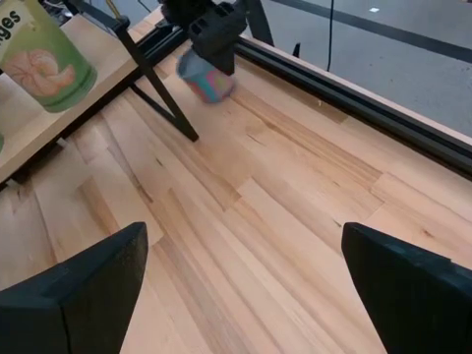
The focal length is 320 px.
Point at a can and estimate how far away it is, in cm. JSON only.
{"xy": [9, 28], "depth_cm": 25.4}
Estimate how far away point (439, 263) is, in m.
0.075
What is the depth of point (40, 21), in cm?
27.0
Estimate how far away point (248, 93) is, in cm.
45.4
